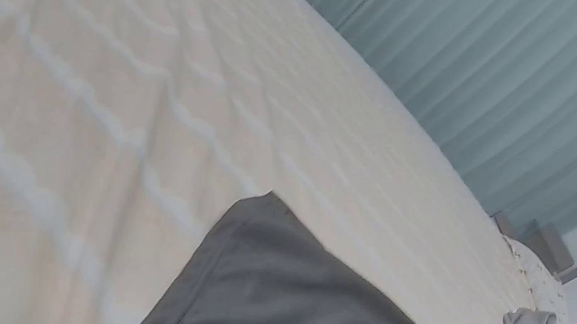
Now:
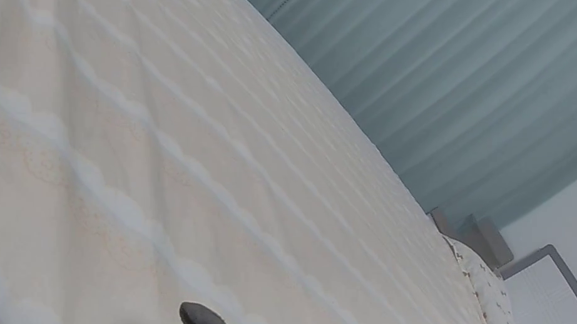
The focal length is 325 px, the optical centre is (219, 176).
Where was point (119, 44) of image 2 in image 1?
[238, 45]
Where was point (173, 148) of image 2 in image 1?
[275, 104]
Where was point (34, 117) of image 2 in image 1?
[209, 76]
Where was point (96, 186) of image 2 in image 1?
[241, 111]
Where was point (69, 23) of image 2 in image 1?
[211, 31]
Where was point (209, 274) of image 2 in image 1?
[297, 165]
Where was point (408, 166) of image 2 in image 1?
[471, 169]
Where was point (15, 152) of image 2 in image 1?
[206, 89]
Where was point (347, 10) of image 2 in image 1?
[409, 20]
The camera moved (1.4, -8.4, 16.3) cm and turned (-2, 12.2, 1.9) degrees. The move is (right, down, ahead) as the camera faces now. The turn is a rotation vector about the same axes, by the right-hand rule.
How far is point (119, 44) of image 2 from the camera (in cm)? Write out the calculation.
Same point in image 1: (238, 45)
Lens distortion: too large to triangulate
Estimated depth ≈ 26.5 cm
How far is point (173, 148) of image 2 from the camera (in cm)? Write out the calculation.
Same point in image 1: (275, 104)
Lens distortion: small
Without the rotation = (275, 104) rotated by (2, -12.2, -1.9) degrees = (203, 92)
Shift in y = 92 - 148 = -56 px
Pixels from centre = 92 - 176 = -84 px
Depth = (focal length · move down - pixels from centre · move ahead) / shift = (325 · (-8.4) - (-84) · 16.3) / (-56) = (-2730 - (-1369.2)) / (-56) = -1360.8 / (-56) = 24.3 cm
